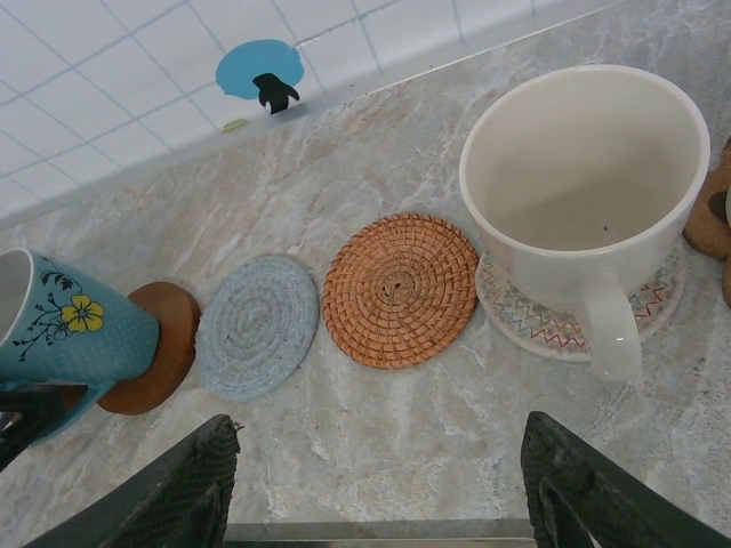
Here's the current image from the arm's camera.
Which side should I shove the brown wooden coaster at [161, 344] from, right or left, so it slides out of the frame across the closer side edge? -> Right
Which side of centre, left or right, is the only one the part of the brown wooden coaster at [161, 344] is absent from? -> Right
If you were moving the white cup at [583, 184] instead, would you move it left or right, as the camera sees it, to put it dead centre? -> Left
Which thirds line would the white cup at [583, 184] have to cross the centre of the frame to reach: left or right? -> Left
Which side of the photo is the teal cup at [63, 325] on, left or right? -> Left
